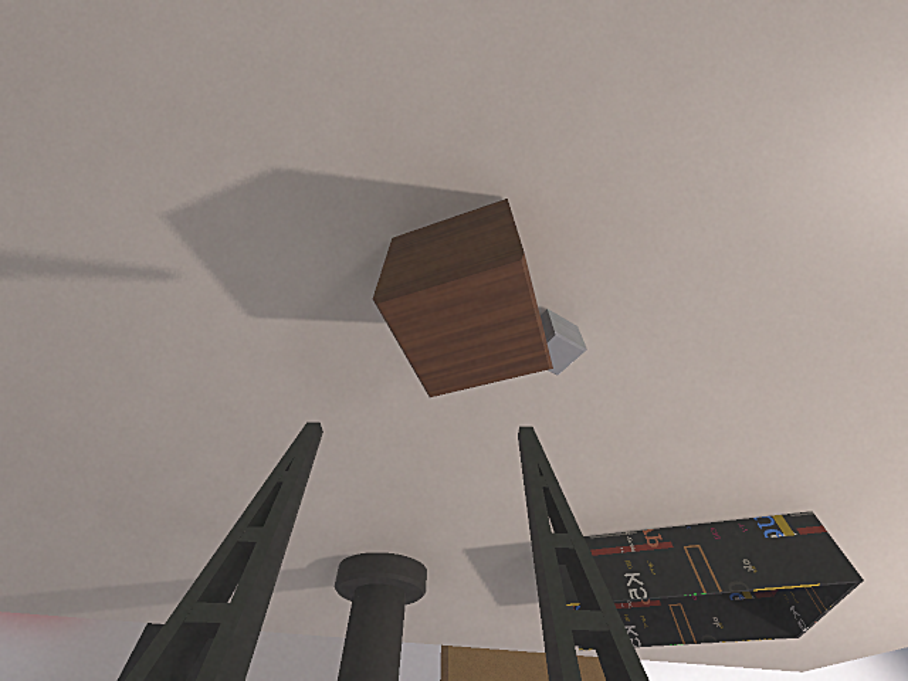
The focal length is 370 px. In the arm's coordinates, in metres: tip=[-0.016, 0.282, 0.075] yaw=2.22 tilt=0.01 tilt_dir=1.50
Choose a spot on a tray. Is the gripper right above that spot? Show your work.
Tray: pixel (721, 569)
Going straight down, the gripper lands at: (425, 367)
Offset right in the picture ≈ 0.219 m
Offset up in the picture ≈ -0.220 m
Picture right, in the arm's axes = (cos(yaw), sin(yaw)) = (cos(2.22), sin(2.22)) = (-0.605, 0.797)
Picture up, in the arm's axes = (-sin(yaw), cos(yaw)) = (-0.797, -0.605)
Move = offset right × picture right + offset up × picture up = 0.219 × (-0.605, 0.797) + (-0.220) × (-0.797, -0.605) = (0.043, 0.308) m
New position = tip + move = (-0.016, 0.282) + (0.043, 0.308) = (0.027, 0.590) m
Distance to move = √(0.043² + 0.308²) = 0.311 m
Lined up (within 0.02 m)? 0.311 ≥ 0.02, so no
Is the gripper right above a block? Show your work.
Block: pixel (562, 341)
Going straight down, the gripper lands at: (425, 367)
Offset right in the picture ≈ 0.058 m
Offset up in the picture ≈ -0.010 m (measured parallel to the ground, though from here the point appears above the landing spot)
Picture right, in the arm's axes = (cos(yaw), sin(yaw)) = (cos(2.22), sin(2.22)) = (-0.605, 0.797)
Picture up, in the arm's axes = (-sin(yaw), cos(yaw)) = (-0.797, -0.605)
Move = offset right × picture right + offset up × picture up = 0.058 × (-0.605, 0.797) + (-0.010) × (-0.797, -0.605) = (-0.027, 0.052) m
New position = tip + move = (-0.016, 0.282) + (-0.027, 0.052) = (-0.043, 0.334) m
Distance to move = √((-0.027)² + 0.052²) = 0.059 m
Lined up (within 0.02 m)? 0.059 ≥ 0.02, so no
